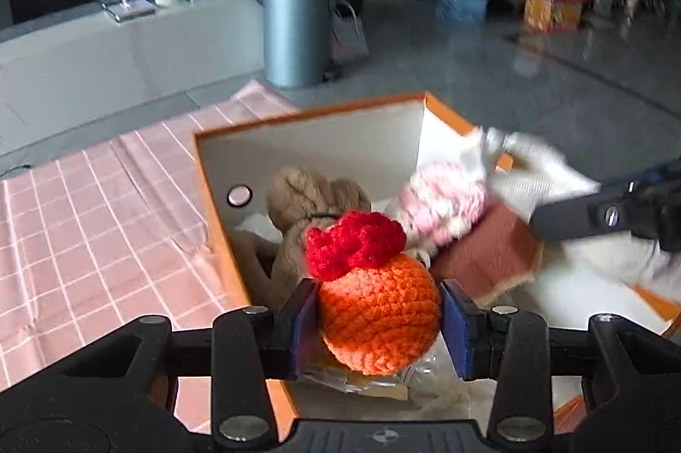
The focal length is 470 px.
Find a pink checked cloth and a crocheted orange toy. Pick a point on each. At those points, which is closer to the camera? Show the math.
Pink checked cloth: at (29, 269), depth ≈ 32.6 cm
Crocheted orange toy: at (380, 311), depth ≈ 11.6 cm
Comparison: 11.6 < 32.6
Answer: crocheted orange toy
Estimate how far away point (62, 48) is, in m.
1.151
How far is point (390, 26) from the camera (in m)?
2.269
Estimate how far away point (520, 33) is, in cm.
241.8
